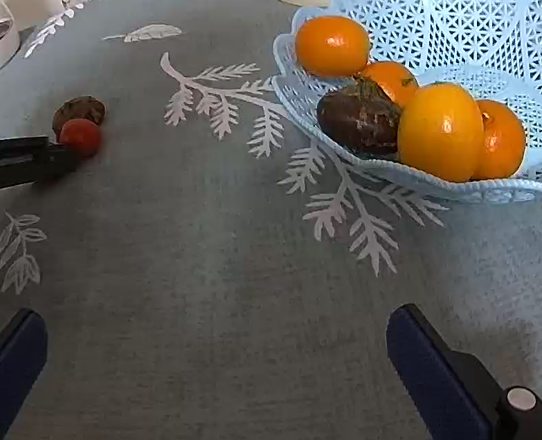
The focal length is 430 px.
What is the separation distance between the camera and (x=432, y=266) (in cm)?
16.8

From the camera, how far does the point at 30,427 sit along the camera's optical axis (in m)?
0.139

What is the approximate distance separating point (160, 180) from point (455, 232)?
0.160 meters

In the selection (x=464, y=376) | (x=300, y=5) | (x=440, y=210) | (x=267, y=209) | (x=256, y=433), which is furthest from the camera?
(x=300, y=5)

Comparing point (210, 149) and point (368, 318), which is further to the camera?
point (210, 149)

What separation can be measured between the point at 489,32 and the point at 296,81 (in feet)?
0.514

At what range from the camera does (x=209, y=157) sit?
0.244m

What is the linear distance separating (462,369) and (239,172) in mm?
171

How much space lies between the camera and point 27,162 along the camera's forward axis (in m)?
0.175

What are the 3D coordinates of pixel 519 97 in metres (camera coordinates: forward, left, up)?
(0.223, -0.156, 0.071)

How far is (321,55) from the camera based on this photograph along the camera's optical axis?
213 millimetres

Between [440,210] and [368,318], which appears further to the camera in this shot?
[440,210]

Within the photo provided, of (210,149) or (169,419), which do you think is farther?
(210,149)

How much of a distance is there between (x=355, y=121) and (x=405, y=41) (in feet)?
0.436

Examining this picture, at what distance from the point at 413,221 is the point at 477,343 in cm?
6.6

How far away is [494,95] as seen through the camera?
0.228 meters

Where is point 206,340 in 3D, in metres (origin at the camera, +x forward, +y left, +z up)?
(0.163, 0.025, -0.048)

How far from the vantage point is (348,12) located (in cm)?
26.0

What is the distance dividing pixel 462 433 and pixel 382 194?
0.142 meters

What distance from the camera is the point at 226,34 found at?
0.355 m

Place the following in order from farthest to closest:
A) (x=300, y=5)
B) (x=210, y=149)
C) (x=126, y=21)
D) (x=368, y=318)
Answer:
(x=126, y=21), (x=300, y=5), (x=210, y=149), (x=368, y=318)

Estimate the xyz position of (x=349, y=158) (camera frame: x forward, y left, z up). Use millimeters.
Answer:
(162, -31, 24)

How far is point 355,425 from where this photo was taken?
129mm
